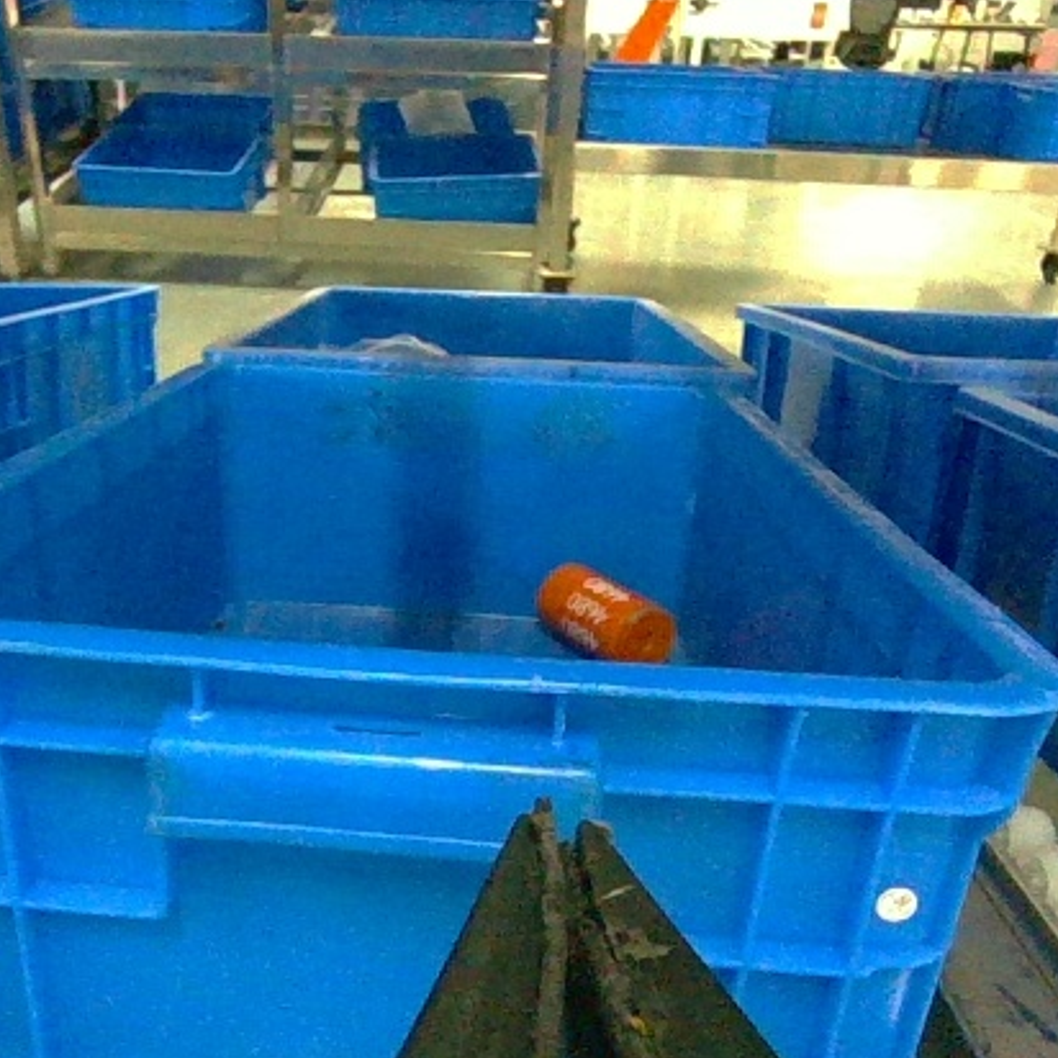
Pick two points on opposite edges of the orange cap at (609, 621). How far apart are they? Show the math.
Physical span ≈ 8.5 cm
Edge pixels: (543, 588), (672, 653)
Span in pixels = √((672 − 543)² + (653 − 588)²) = 144 px
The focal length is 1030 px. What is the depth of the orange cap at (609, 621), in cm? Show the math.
Depth = focal length × physical span ÷ span in pixels = 1030 × 8.5 ÷ 144 = 60.8 cm
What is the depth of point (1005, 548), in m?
0.584
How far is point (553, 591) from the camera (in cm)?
62.3
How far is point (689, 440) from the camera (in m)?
0.618
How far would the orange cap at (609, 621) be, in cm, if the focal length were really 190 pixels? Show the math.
Depth = focal length × physical span ÷ span in pixels = 190 × 8.5 ÷ 144 = 11.2 cm
